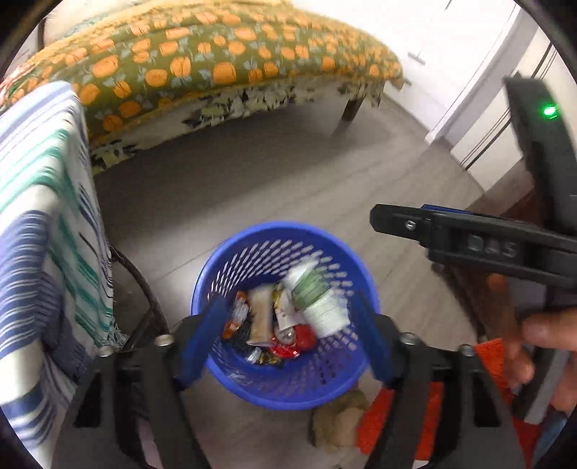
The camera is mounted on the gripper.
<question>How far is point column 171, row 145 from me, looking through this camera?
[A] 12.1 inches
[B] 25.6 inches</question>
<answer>[B]</answer>
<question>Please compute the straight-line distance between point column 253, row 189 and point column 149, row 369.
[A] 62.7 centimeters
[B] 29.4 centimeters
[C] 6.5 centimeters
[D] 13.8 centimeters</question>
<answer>[A]</answer>
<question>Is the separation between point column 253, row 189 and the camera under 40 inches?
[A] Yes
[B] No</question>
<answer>[A]</answer>
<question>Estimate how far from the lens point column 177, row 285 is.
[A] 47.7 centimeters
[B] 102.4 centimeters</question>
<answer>[A]</answer>
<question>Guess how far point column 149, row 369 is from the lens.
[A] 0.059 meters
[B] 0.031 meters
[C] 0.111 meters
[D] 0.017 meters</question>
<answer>[A]</answer>
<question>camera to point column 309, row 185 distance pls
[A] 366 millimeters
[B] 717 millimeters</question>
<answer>[B]</answer>
